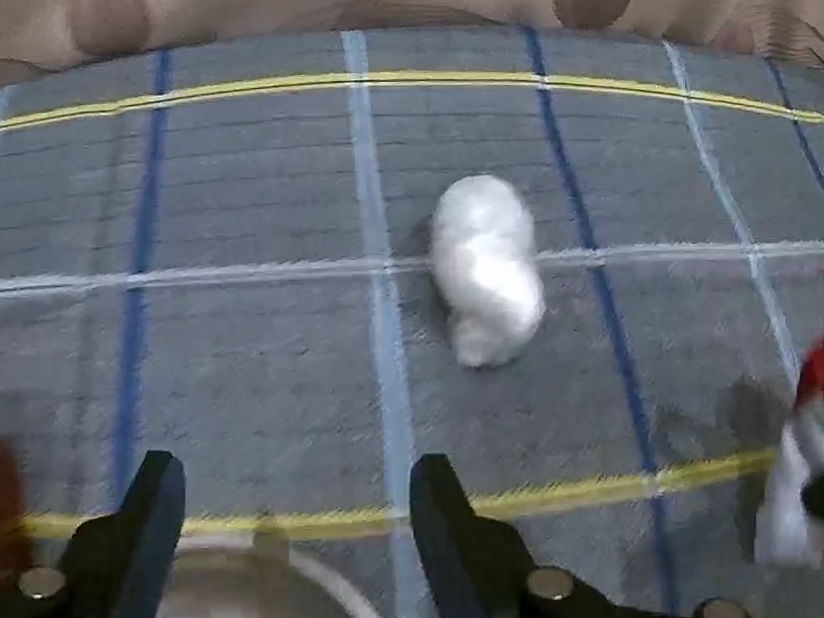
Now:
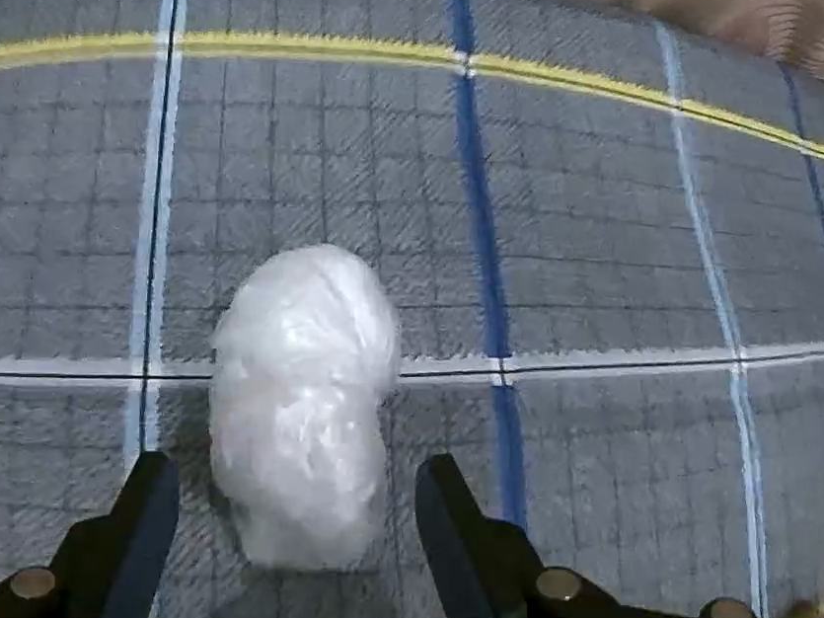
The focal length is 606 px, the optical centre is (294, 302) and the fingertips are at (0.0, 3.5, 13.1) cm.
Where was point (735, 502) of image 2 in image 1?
[766, 339]
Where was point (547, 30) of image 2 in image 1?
[592, 56]
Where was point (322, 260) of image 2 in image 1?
[485, 181]
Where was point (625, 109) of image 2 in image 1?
[651, 101]
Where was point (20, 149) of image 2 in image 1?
[266, 144]
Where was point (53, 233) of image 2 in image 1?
[302, 192]
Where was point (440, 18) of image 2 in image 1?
[522, 55]
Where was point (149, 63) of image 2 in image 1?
[346, 91]
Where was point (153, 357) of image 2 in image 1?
[384, 256]
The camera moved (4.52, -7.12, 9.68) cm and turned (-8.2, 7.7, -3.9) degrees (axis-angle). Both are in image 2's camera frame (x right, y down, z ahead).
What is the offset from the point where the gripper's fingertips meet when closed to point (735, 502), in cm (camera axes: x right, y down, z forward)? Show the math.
In image 1: (766, 339)
Lens distortion: too large to triangulate
Depth ≈ 16.3 cm
Right of the camera ≈ 15.5 cm
Down from the camera ≈ 7.0 cm
Offset = (right, down, depth) − fingertips = (15.5, 7.0, 16.3) − (0.0, 3.5, 13.1) = (15.5, 3.5, 3.2) cm
Would closing now pinch that exact spot? no
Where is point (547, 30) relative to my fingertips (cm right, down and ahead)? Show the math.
In image 1: (592, 56)
Lens distortion: too large to triangulate
Depth ≈ 20.7 cm
Right of the camera ≈ 10.0 cm
Down from the camera ≈ -10.8 cm
Offset = (right, down, depth) − fingertips = (10.0, -10.8, 20.7) − (0.0, 3.5, 13.1) = (10.0, -14.3, 7.6) cm
Would closing now pinch that exact spot? no
